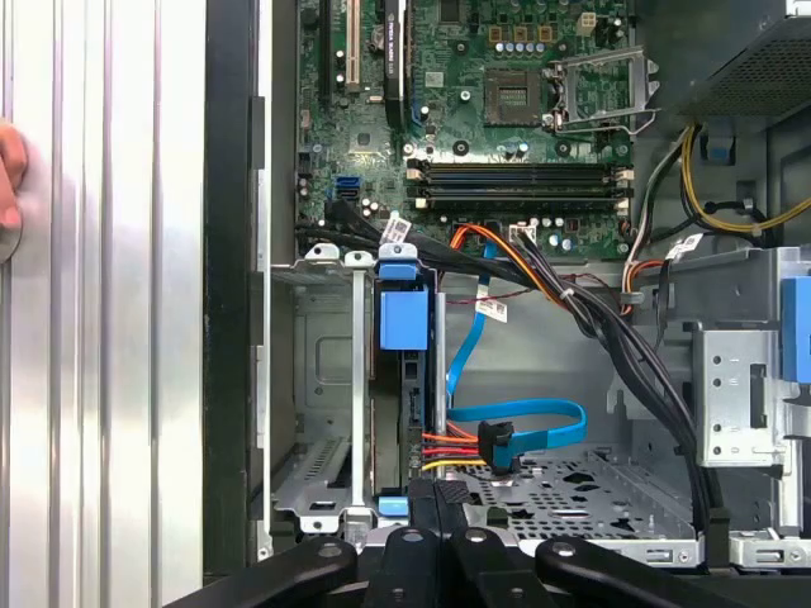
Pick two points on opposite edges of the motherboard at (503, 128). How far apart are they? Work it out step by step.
Physical size ~ 24.1 cm
Endpoints: (298, 127), (629, 130)
Size in pixels = sqrt((629 - 298)**2 + (130 - 127)**2) = 331 px
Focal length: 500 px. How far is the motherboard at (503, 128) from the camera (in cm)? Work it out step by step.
Distance from the camera = focal length * physical size / size in pixels = 500 * 24.1 / 331 = 36.4 cm
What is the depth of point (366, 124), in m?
0.371
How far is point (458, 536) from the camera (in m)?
0.124
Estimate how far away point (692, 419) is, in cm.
25.4
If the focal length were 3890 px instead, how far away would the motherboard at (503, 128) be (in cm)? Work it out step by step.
Distance from the camera = focal length * physical size / size in pixels = 3890 * 24.1 / 331 = 283.2 cm
